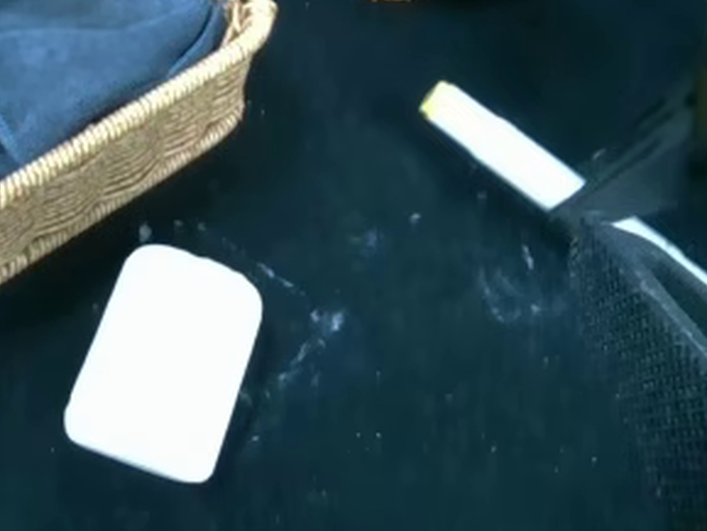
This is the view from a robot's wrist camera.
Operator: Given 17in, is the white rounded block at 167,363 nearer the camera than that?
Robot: Yes
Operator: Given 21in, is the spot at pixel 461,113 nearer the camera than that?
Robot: Yes
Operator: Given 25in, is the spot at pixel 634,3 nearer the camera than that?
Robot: Yes
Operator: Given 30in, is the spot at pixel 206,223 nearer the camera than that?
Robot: Yes
